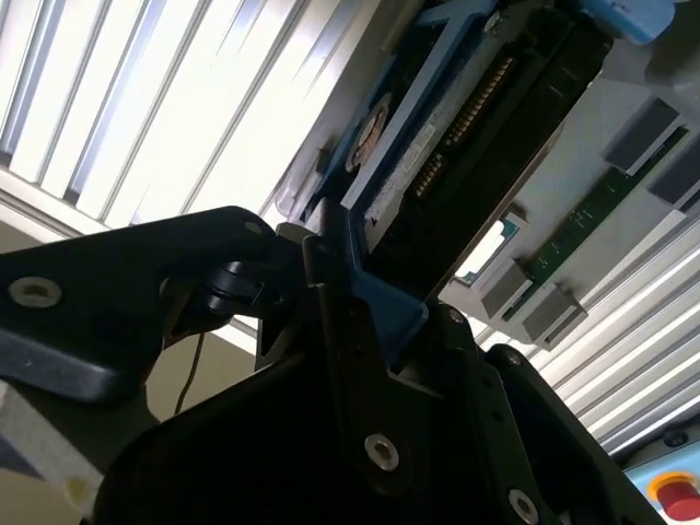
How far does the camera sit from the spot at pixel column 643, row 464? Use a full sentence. The spot at pixel column 643, row 464 lies at roughly 34 centimeters from the camera.
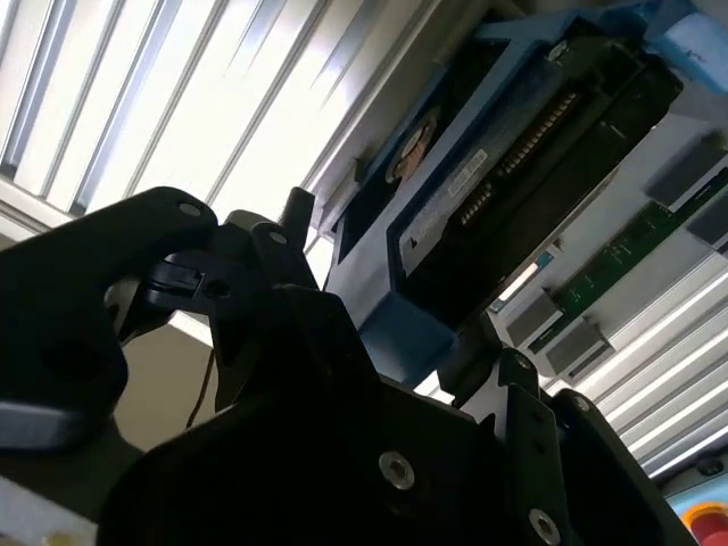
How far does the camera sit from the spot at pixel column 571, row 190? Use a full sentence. The spot at pixel column 571, row 190 lies at roughly 9 centimeters from the camera.
